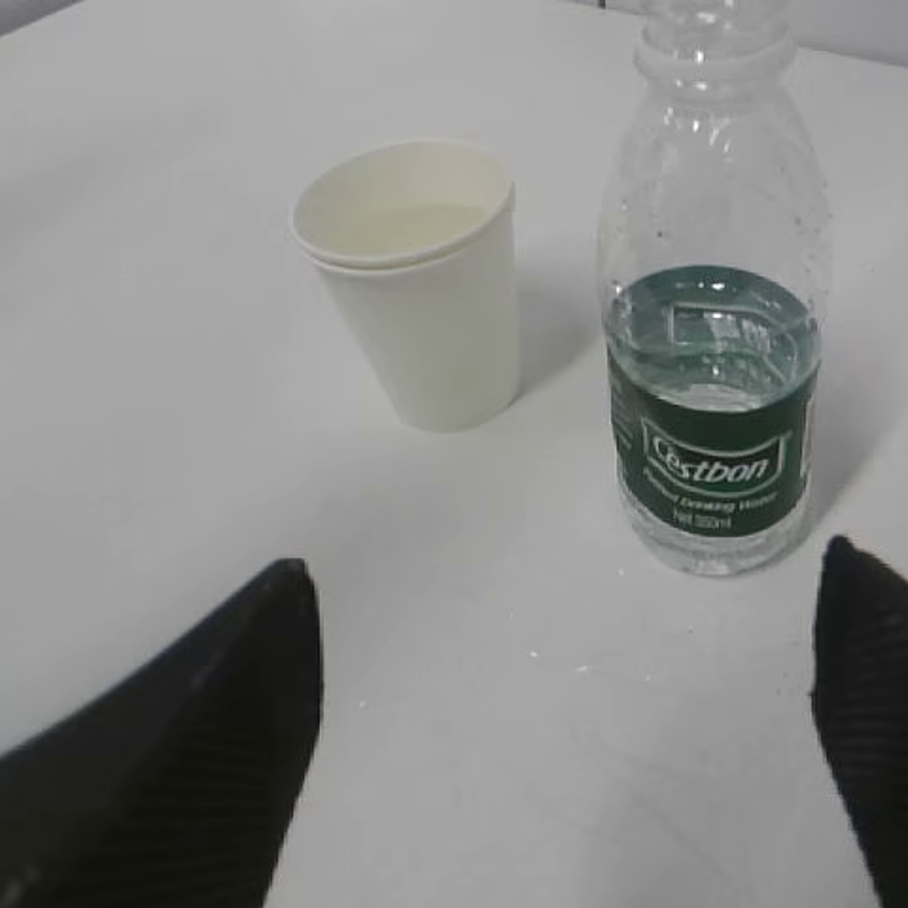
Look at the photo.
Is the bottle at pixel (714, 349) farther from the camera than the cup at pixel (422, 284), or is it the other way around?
The more distant is the cup.
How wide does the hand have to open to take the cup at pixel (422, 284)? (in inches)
Close to 2.5 in.
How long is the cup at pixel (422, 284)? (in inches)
My estimate is 4.1 in.
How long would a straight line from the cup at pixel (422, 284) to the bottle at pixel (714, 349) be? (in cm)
About 10.6 cm, straight-line.
